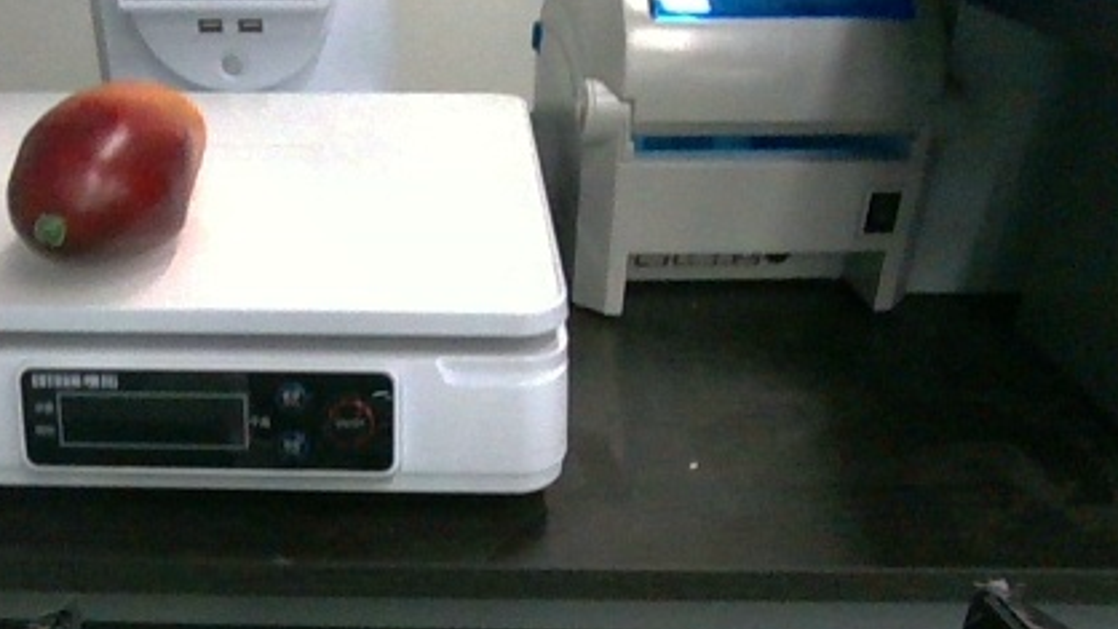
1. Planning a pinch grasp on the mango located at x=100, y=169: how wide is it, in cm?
About 6.6 cm
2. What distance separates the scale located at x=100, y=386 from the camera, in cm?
About 37.8 cm
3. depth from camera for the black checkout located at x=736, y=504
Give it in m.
About 0.422 m
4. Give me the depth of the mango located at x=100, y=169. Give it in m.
About 0.367 m
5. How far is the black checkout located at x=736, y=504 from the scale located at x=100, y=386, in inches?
About 9.6 in
